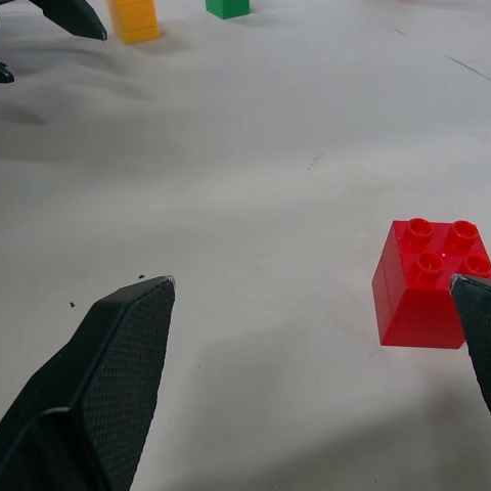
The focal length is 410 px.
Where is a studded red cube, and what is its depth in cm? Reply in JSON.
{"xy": [425, 251], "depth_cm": 13.2}
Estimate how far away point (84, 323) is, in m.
0.070
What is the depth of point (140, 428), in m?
0.075
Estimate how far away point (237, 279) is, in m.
0.157
